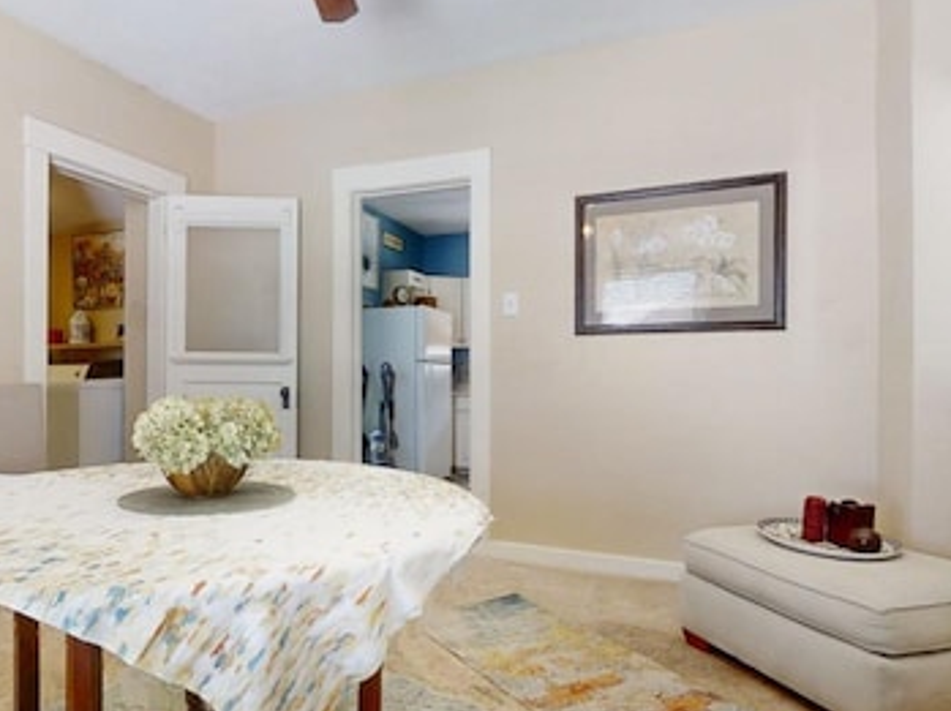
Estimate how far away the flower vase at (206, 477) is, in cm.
119.8
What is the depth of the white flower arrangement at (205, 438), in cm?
118.1
